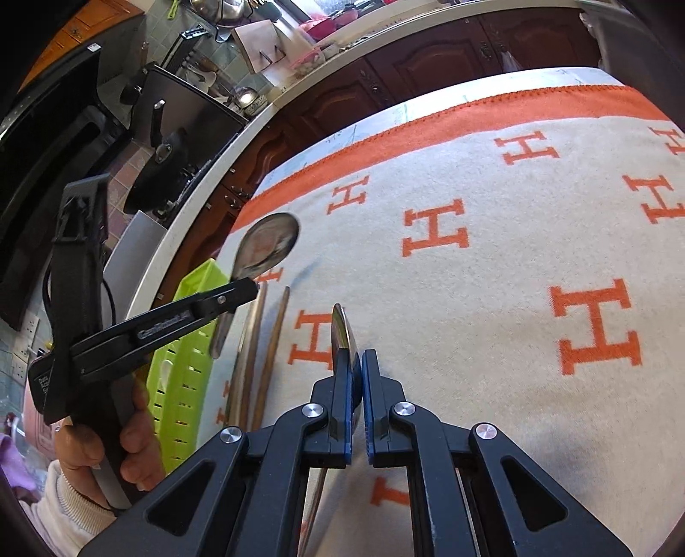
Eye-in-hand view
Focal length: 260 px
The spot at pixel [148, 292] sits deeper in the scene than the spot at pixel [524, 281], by 27cm.
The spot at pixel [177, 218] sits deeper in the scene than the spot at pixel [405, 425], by 37cm.
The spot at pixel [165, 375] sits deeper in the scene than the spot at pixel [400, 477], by 16cm.
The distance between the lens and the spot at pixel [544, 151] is 13cm.
